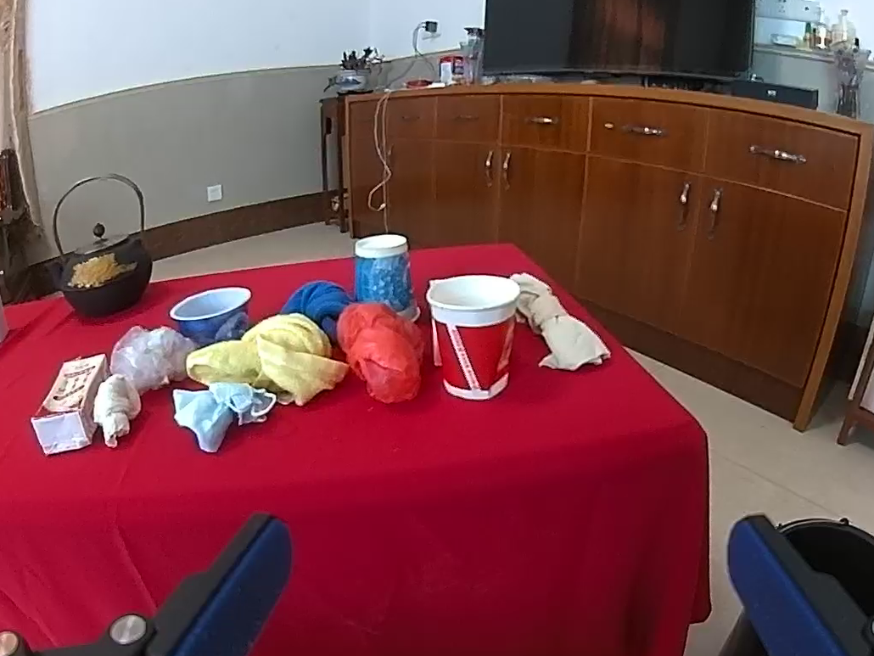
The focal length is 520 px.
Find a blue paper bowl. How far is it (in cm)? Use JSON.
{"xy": [196, 322], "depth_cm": 42.1}
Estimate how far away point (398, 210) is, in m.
2.17
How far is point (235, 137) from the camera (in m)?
2.35
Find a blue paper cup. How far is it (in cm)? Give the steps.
Pixel: (380, 256)
Edges: (355, 276), (409, 276)
Size in pixels = 409 - 355 = 54 px
Real size ≈ 5.3 cm
Depth = focal length * real size / size in pixels = 520 * 5.3 / 54 = 51.0 cm
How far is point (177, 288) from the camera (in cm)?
64.3
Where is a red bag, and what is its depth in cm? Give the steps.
Pixel: (384, 348)
Edges: (344, 352), (423, 352)
Size in pixels = 423 - 344 = 79 px
Real size ≈ 6.2 cm
Depth = focal length * real size / size in pixels = 520 * 6.2 / 79 = 40.8 cm
